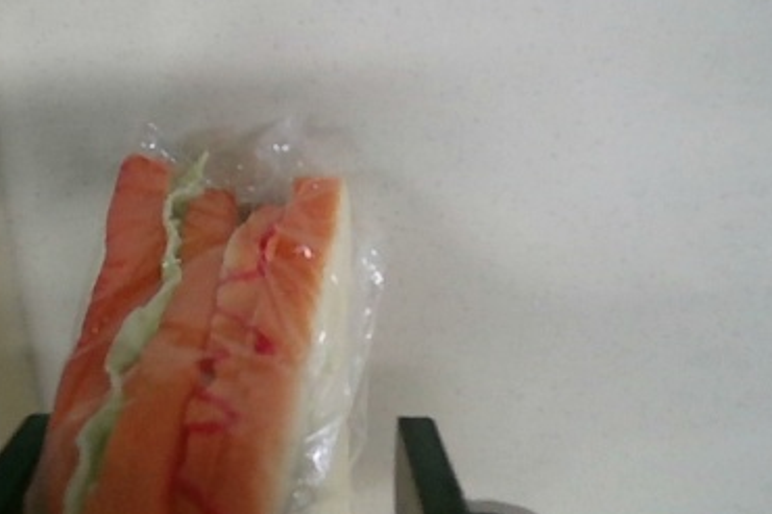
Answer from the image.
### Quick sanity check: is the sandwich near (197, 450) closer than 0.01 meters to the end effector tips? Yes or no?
no

